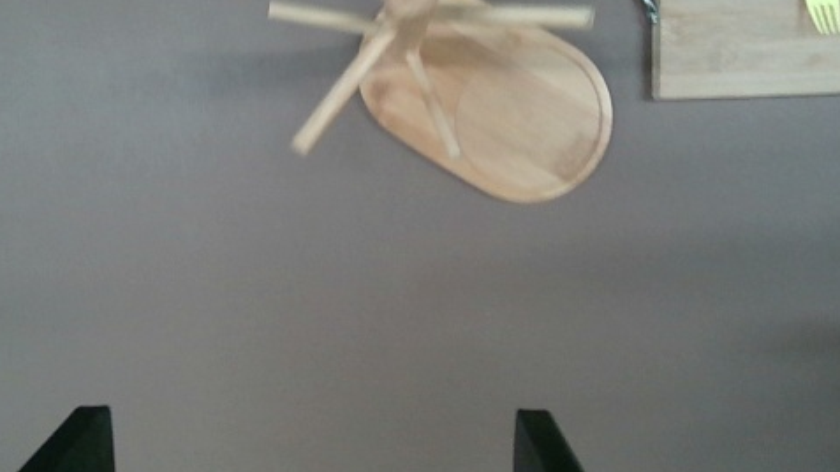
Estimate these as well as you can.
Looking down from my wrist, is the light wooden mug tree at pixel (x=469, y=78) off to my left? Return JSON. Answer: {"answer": false}
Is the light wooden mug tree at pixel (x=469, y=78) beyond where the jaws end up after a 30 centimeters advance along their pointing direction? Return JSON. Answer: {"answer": true}
